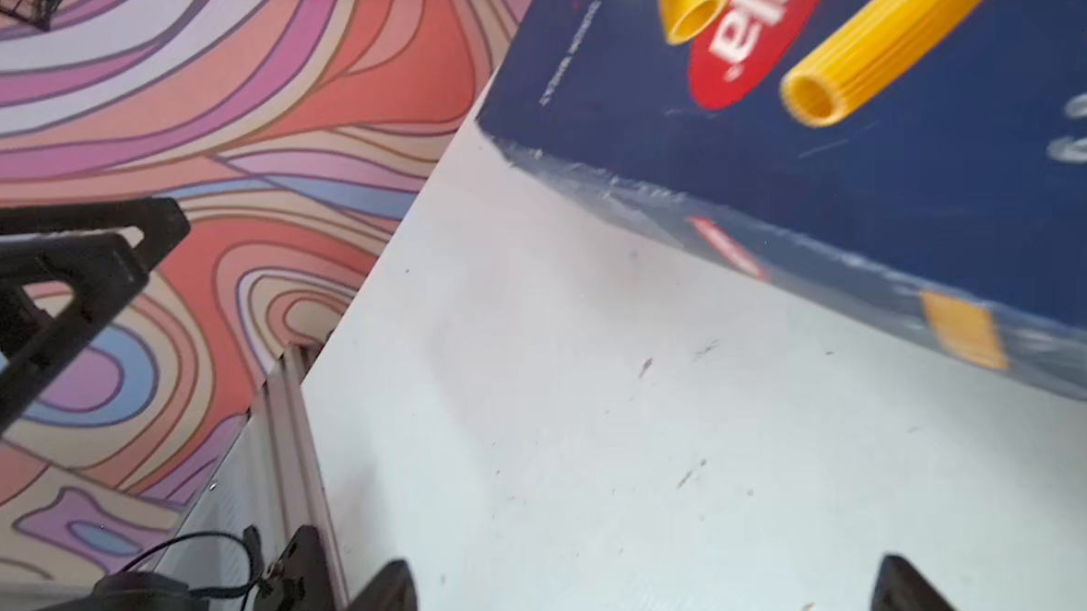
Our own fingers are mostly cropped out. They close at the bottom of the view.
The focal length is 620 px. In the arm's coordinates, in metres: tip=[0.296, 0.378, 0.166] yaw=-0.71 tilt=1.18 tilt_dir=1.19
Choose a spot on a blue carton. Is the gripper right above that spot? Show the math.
Blue carton: pixel (923, 39)
Spot straight below the gripper: (704, 603)
Offset right in the image ≈ 0.063 m
Offset up in the image ≈ 0.086 m
Image right, in the arm's axes = (cos(yaw), sin(yaw)) = (cos(-0.71), sin(-0.71)) = (0.758, -0.652)
Image up, in the arm's axes = (-sin(yaw), cos(yaw)) = (0.652, 0.758)
Move = offset right × image right + offset up × image up = 0.063 × (0.758, -0.652) + 0.086 × (0.652, 0.758) = (0.104, 0.024) m
Goal = tip + move = (0.296, 0.378) + (0.104, 0.024) = (0.400, 0.402) m
Length of the move = √(0.104² + 0.024²) = 0.107 m
Lined up (within 0.02 m)? 0.107 ≥ 0.02, so no
